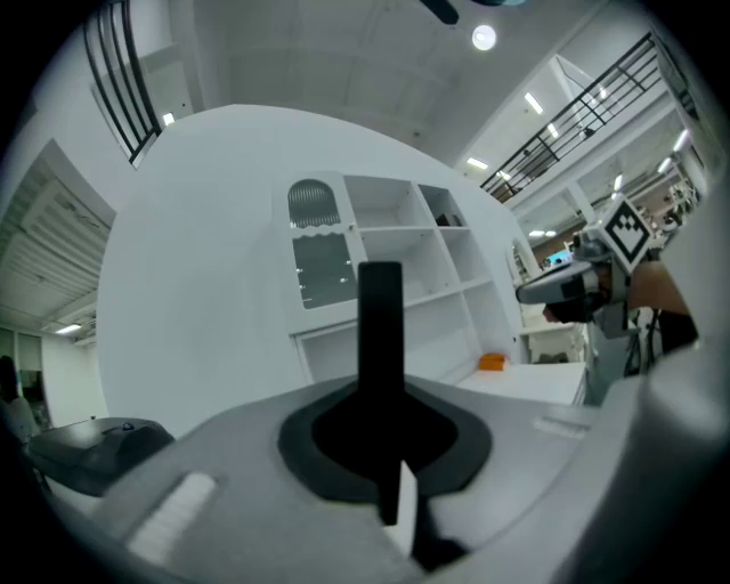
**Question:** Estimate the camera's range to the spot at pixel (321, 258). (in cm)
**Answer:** ~61.4 centimetres.

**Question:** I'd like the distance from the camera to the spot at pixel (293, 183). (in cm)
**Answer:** ~65.6 centimetres.

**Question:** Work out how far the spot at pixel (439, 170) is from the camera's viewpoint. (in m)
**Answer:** ~1.487 metres.

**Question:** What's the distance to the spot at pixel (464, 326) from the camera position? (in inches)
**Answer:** ~41.1 inches.

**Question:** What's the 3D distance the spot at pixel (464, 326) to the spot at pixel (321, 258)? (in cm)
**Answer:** ~98.2 centimetres.

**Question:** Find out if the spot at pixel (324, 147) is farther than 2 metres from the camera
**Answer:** No.

